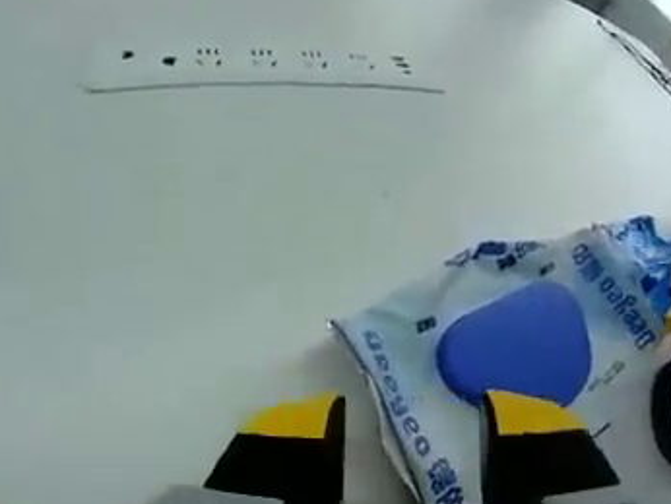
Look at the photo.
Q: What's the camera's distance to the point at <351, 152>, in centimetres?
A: 25.1
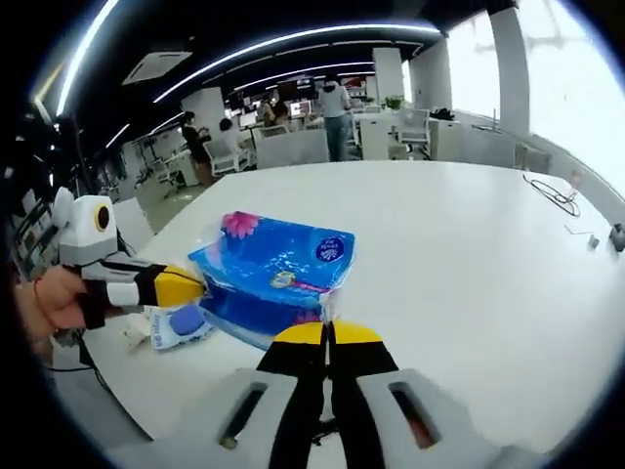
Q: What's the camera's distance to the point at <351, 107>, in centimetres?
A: 246.7
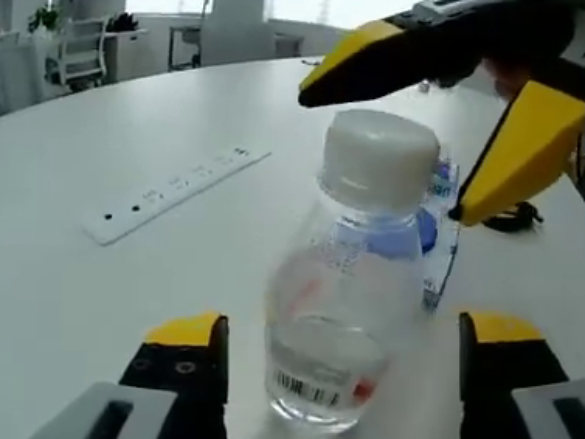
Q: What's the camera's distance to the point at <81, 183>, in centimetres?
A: 35.0
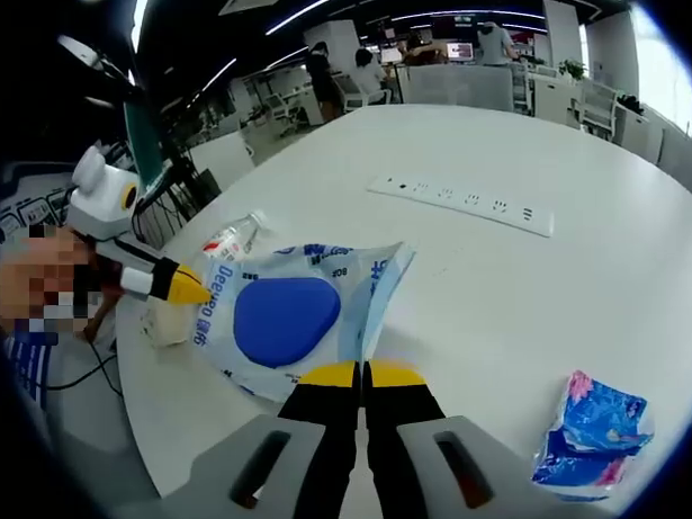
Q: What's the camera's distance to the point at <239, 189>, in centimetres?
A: 57.4
